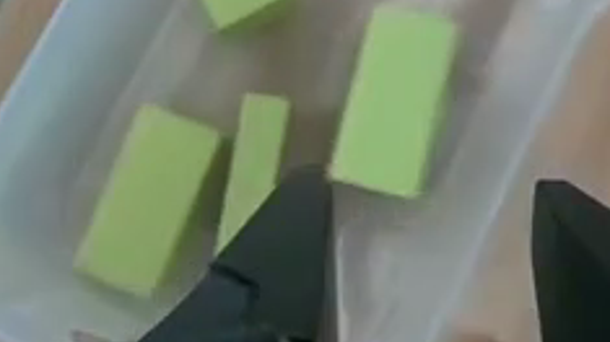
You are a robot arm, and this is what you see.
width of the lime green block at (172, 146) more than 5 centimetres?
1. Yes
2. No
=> 2.
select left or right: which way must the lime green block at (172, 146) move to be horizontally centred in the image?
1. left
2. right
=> 2.
